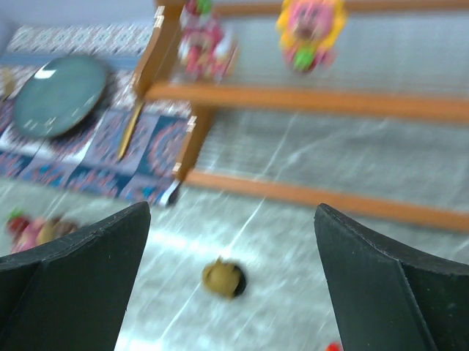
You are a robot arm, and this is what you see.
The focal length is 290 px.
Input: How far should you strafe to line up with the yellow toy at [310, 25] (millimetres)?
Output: 63 right
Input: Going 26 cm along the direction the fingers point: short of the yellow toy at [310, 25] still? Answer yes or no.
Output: No
